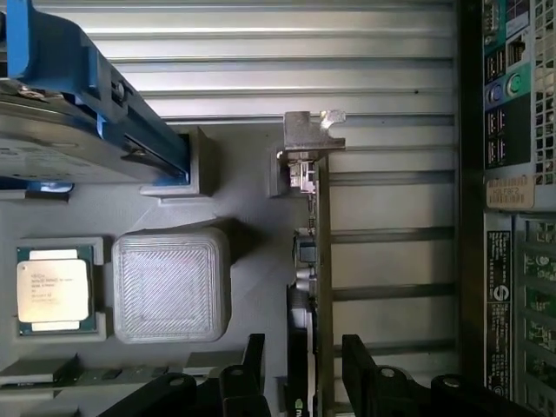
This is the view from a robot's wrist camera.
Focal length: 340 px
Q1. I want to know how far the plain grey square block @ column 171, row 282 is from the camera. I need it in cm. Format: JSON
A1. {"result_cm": 8.3}

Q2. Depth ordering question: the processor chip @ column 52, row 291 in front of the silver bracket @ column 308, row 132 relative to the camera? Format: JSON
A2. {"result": false}

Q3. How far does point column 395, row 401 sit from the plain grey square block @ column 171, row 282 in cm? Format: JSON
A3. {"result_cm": 6.4}

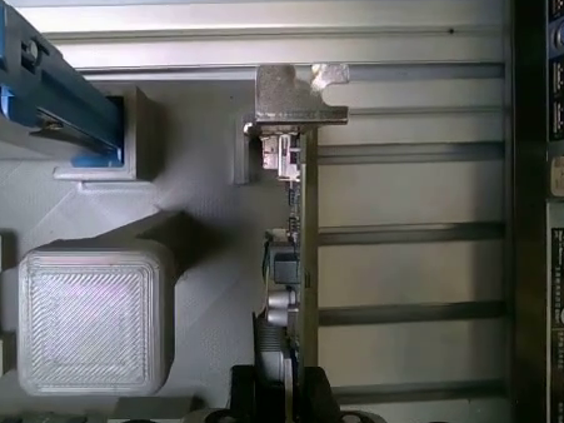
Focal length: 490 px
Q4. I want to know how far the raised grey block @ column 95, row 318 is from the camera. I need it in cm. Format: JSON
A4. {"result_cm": 8.6}

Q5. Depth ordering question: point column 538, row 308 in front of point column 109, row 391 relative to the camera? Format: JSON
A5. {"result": false}

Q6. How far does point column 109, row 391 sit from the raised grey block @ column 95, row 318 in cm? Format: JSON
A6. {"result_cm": 1.4}

